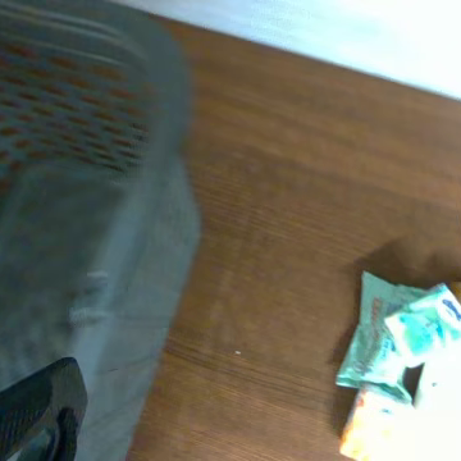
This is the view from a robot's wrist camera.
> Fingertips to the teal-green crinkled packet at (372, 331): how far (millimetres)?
The teal-green crinkled packet at (372, 331) is 368 millimeters away.
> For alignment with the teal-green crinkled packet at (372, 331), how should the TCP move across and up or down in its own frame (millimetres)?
The sideways and vertical offset from the gripper's axis to the teal-green crinkled packet at (372, 331) is 85 millimeters right and 220 millimeters down.
